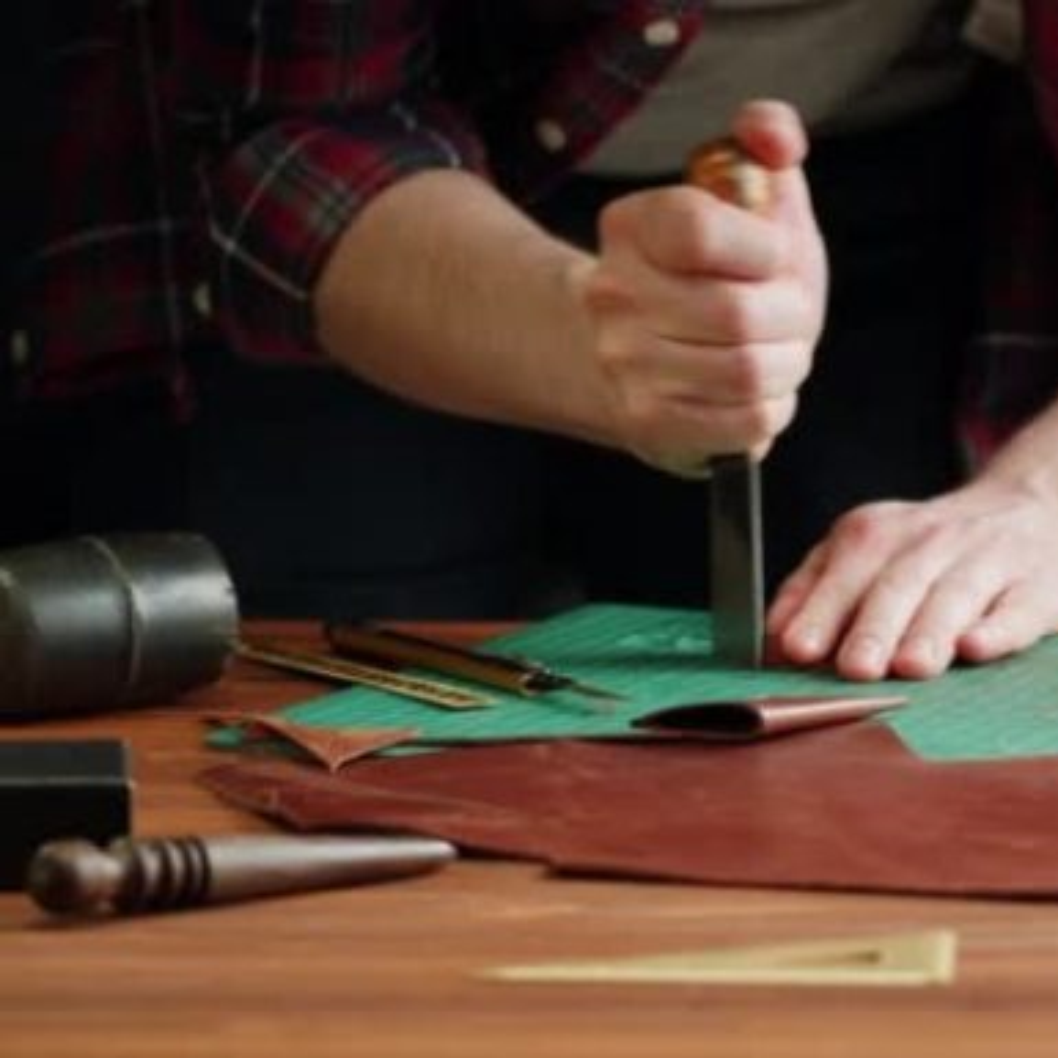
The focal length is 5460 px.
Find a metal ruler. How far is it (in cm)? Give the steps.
Location: (366, 677)
Opposite edges: (237, 647), (493, 704)
Apparent size = √((493 - 237)² + (704 - 647)²) = 262 px
Real size ≈ 9.6 cm
Distance = focal length · real size / apparent size = 5460 · 9.6 / 262 = 200.1 cm
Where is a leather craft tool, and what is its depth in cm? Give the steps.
Location: (735, 468)
Opposite edges: (729, 138), (740, 666)
Apparent size = √((740 - 729)² + (666 - 138)²) = 528 px
Real size ≈ 20.1 cm
Distance = focal length · real size / apparent size = 5460 · 20.1 / 528 = 207.9 cm
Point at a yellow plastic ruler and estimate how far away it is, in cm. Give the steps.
Location: (768, 963)
Opposite edges: (482, 974), (954, 952)
Apparent size = √((954 - 482)² + (974 - 952)²) = 473 px
Real size ≈ 14.4 cm
Distance = focal length · real size / apparent size = 5460 · 14.4 / 473 = 166.2 cm
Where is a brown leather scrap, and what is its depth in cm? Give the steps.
Location: (317, 737)
Opposite edges: (204, 718), (410, 740)
Apparent size = √((410 - 204)² + (740 - 718)²) = 207 px
Real size ≈ 7.2 cm
Distance = focal length · real size / apparent size = 5460 · 7.2 / 207 = 189.9 cm
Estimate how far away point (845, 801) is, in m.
1.82
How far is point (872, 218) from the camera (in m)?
2.59
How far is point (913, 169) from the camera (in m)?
2.59
